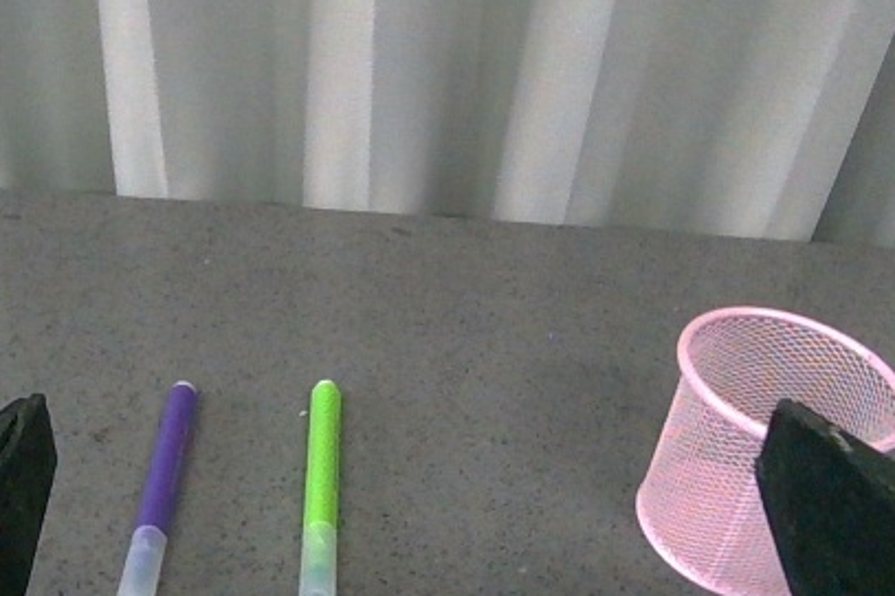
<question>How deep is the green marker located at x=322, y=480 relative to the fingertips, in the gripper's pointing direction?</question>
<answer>0.233 meters.</answer>
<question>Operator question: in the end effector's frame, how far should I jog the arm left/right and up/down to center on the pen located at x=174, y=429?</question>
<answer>Left by 0.081 meters; down by 0.232 meters.</answer>
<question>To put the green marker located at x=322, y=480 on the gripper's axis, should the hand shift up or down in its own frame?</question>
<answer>Down.</answer>
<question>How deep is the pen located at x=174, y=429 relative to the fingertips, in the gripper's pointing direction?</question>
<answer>0.263 meters.</answer>
